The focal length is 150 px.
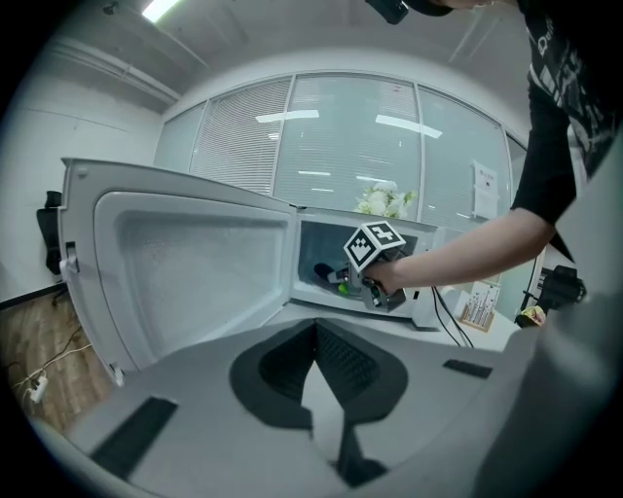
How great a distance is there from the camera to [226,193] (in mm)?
152

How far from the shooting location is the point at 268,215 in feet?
0.771

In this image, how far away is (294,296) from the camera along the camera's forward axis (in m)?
0.372

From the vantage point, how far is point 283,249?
311 mm

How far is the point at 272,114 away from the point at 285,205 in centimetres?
129.9

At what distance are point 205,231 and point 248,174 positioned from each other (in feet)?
3.857

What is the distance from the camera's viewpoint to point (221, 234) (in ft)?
0.546

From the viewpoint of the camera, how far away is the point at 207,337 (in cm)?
15.4

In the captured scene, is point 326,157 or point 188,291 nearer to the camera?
point 188,291

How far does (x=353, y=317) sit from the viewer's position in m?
0.342

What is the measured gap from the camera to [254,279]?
244 millimetres

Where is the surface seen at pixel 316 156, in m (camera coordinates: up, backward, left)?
(0.671, -0.960, -0.028)

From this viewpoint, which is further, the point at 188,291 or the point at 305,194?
the point at 305,194

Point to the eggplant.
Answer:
(326, 273)

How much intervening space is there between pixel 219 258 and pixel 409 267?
28.0cm

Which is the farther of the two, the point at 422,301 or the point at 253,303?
the point at 422,301

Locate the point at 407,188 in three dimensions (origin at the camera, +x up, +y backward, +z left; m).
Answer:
(0.422, -0.880, -0.657)

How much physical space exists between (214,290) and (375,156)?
1.155 metres
